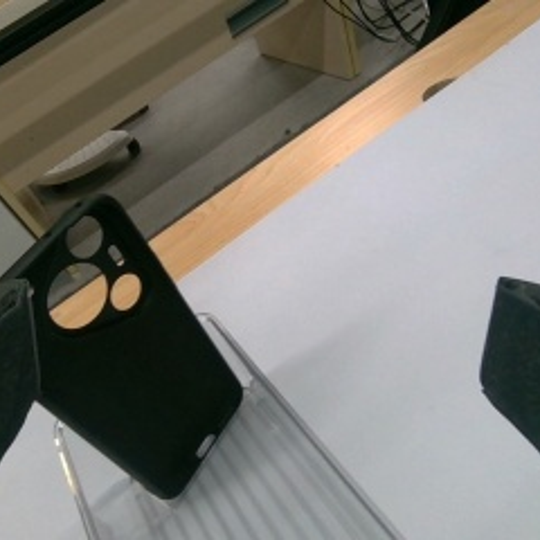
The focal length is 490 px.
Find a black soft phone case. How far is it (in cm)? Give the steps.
Location: (140, 388)
Edge pixels: (46, 404), (188, 309)
Size in the image = sqrt((188 - 46)^2 + (404 - 309)^2) = 171 px
Physical size ≈ 8.1 cm
Distance from the camera = focal length * physical size / size in the image = 490 * 8.1 / 171 = 23.2 cm
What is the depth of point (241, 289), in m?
0.366
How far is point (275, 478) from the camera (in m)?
0.261
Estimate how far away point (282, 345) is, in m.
0.319
